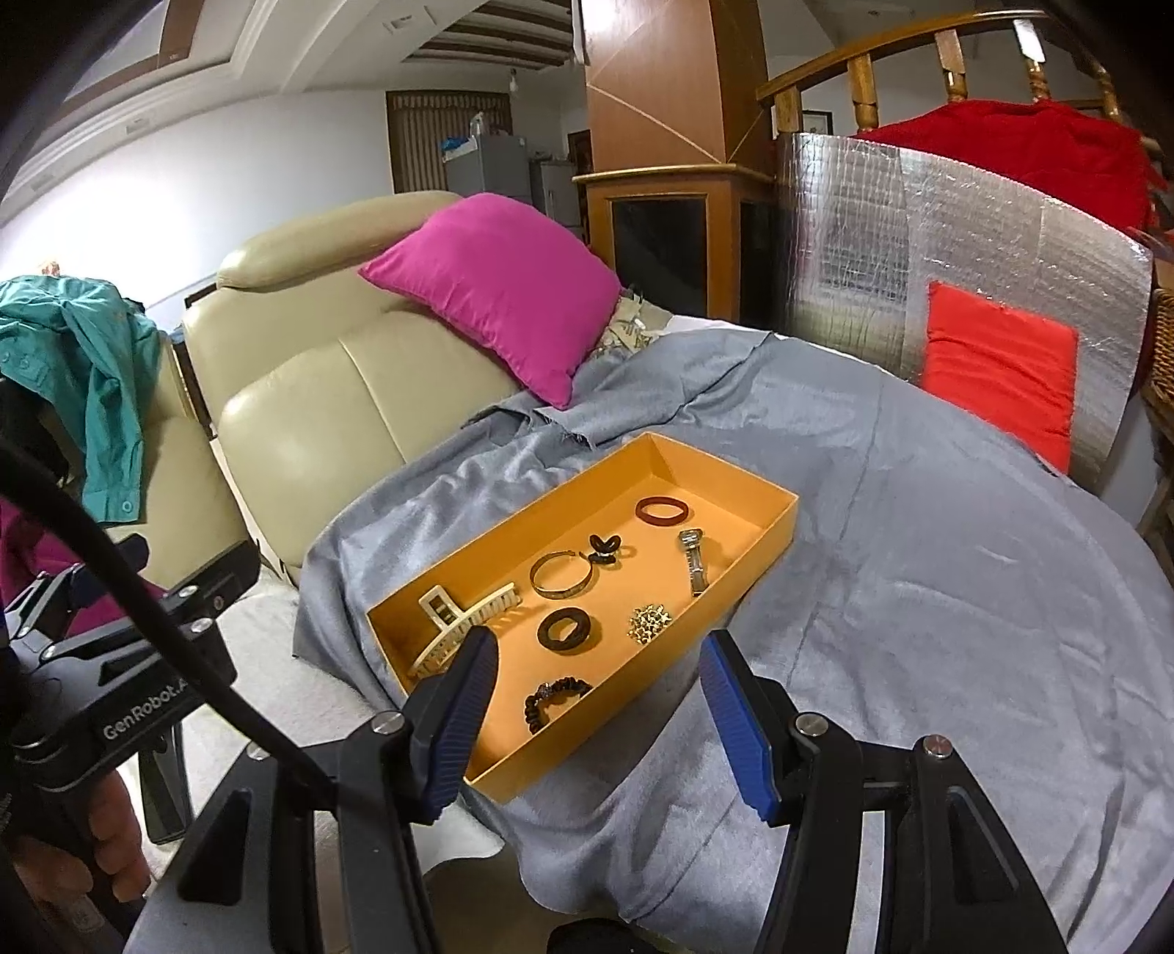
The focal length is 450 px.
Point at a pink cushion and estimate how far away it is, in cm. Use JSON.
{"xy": [499, 269], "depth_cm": 60.4}
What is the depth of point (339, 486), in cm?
55.2
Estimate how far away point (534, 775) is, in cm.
28.6
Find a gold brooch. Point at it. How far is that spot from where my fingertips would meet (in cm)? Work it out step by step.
Where the fingertips would meet: at (597, 639), depth ≈ 12.9 cm
Gold brooch: at (650, 617), depth ≈ 37.5 cm
Forward = object depth - fingertip depth = 37.5 - 12.9 = 24.6 cm
Right of the fingertips ≈ 4.7 cm
Down from the fingertips ≈ 5.0 cm
Total distance = sqrt(forward^2 + right^2 + down^2) = sqrt(24.6^2 + 4.7^2 + 5.0^2) = 25.5 cm
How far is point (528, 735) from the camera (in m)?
0.317
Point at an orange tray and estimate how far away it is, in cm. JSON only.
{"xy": [743, 514], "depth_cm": 46.3}
